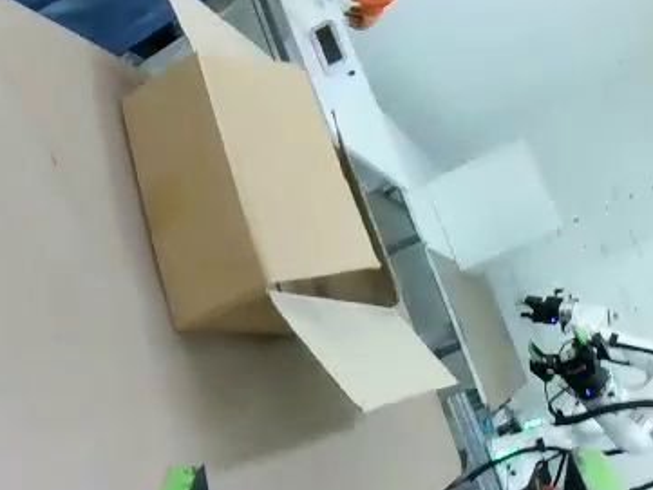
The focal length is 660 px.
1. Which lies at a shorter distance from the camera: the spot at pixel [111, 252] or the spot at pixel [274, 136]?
the spot at pixel [111, 252]
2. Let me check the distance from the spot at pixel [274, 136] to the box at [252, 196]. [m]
about 0.08m
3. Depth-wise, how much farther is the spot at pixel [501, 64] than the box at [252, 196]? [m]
about 2.16m
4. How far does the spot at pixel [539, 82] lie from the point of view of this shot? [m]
about 2.95m
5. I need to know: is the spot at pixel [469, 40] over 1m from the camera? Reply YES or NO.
YES
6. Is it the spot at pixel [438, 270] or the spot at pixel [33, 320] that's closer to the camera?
the spot at pixel [33, 320]
